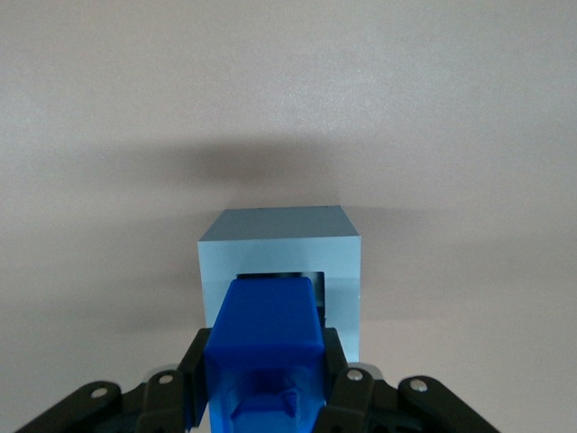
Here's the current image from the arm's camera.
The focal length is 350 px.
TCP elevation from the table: 12.2 cm.
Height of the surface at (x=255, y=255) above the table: 7.9 cm.
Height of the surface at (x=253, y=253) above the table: 7.9 cm.
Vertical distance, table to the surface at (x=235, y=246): 7.9 cm.
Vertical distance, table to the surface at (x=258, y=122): 0.0 cm.
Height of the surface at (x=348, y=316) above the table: 7.8 cm.
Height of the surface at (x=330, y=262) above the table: 7.8 cm.
